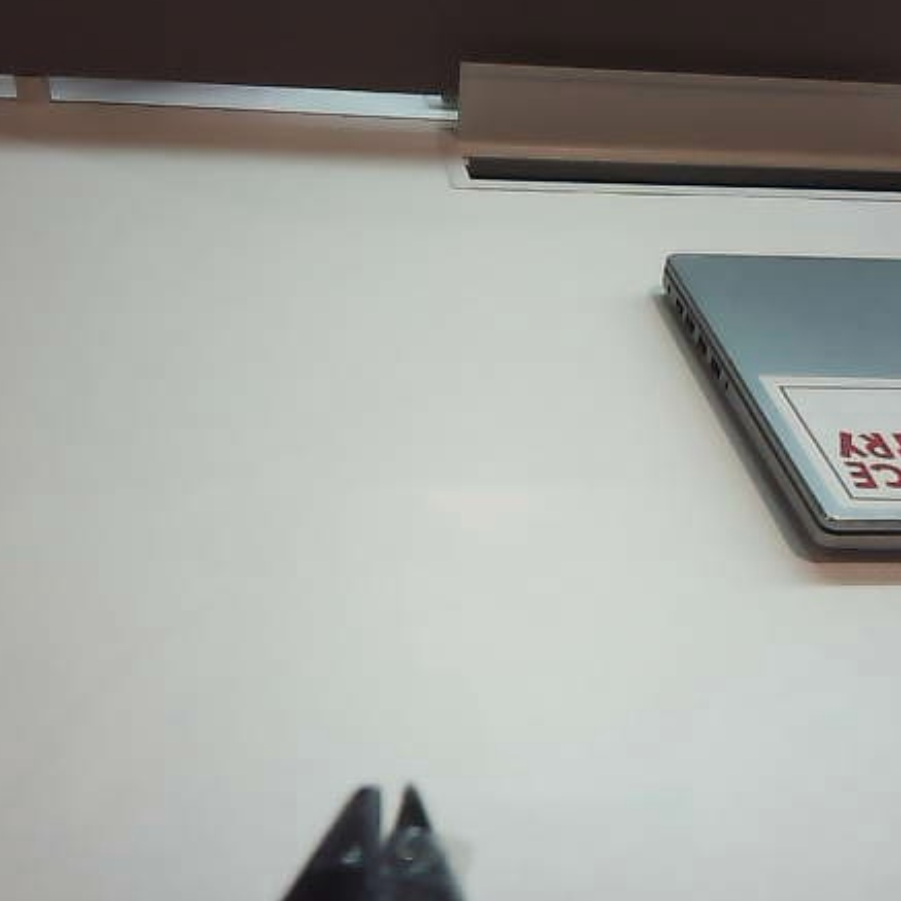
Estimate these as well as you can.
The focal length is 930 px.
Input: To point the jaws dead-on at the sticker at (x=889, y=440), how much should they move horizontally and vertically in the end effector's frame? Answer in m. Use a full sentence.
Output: The sideways and vertical offset from the gripper's axis to the sticker at (x=889, y=440) is 0.166m right and 0.095m down.
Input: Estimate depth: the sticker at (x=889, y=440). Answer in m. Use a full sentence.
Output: The sticker at (x=889, y=440) lies at roughly 0.365m from the camera.
